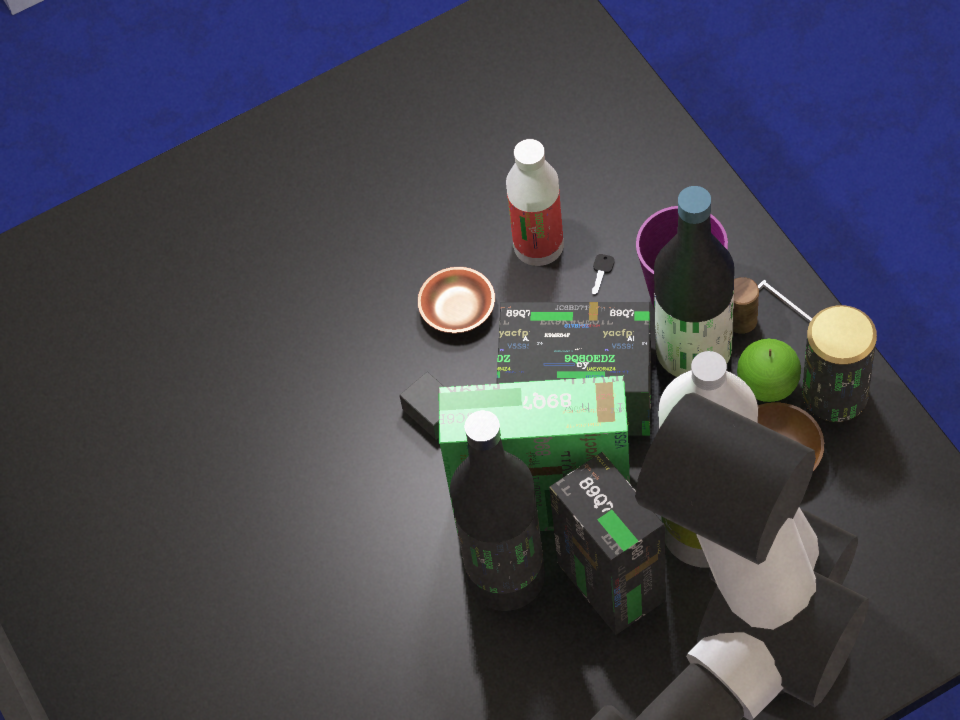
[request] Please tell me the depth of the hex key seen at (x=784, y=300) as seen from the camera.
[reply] roughly 7.7 ft
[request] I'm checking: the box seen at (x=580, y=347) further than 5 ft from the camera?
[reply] yes
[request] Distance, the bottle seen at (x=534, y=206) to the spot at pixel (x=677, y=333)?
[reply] roughly 0.7 ft
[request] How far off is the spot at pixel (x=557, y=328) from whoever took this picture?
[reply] roughly 7.4 ft
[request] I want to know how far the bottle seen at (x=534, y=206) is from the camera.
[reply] roughly 7.5 ft
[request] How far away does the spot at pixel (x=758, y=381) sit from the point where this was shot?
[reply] roughly 7.4 ft
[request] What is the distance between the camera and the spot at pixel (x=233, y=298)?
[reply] roughly 7.9 ft
